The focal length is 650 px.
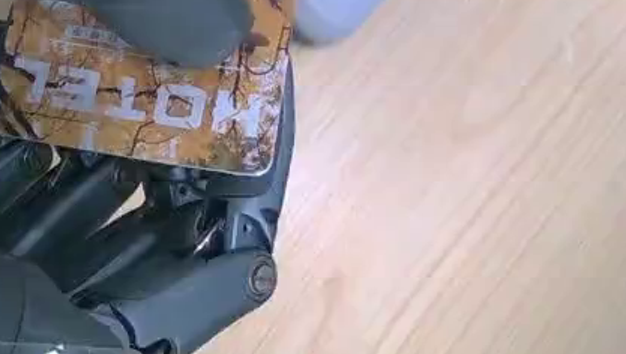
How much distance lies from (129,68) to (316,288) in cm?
14.2

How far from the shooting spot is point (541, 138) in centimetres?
28.4

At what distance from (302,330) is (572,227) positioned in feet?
0.45

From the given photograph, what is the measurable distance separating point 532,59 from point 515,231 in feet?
0.24

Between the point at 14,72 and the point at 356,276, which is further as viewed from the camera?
the point at 356,276

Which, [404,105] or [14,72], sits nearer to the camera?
[14,72]

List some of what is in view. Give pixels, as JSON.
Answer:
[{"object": "card", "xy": [191, 107]}]

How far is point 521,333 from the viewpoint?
299 mm

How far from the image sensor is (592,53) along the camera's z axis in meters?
0.29

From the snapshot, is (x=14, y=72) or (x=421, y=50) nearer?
(x=14, y=72)

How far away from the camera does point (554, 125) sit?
28.7 cm

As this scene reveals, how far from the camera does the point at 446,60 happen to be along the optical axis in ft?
0.82

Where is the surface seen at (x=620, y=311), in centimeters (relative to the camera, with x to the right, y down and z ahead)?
(14.4, 6.3, 33.2)

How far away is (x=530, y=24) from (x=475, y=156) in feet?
0.19

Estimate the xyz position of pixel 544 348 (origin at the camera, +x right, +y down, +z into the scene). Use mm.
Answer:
(101, 76, 308)

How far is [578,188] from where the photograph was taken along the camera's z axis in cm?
30.2

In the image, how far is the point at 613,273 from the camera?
324 millimetres

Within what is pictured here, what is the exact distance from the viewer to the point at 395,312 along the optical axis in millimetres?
259
